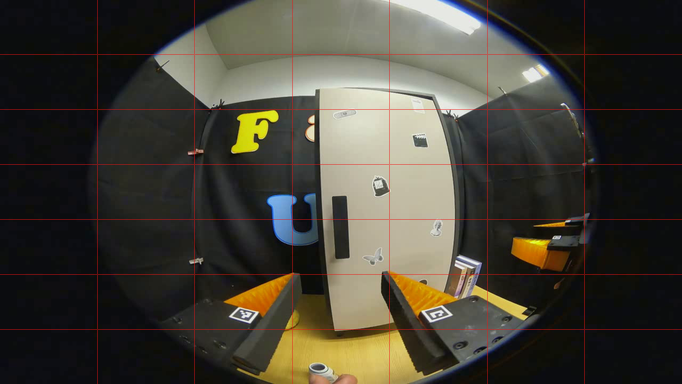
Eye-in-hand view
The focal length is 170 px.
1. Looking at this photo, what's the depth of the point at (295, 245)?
85.3 cm
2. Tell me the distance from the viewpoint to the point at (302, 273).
84.1 cm
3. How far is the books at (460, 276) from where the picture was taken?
44.3 cm
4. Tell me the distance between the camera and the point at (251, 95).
94.2 cm
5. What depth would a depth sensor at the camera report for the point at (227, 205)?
81.2 cm
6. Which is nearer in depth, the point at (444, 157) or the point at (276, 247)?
the point at (444, 157)
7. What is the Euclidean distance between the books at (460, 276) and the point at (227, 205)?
117.3 cm
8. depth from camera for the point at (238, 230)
81.6 cm
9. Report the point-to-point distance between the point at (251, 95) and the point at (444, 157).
131.5 cm
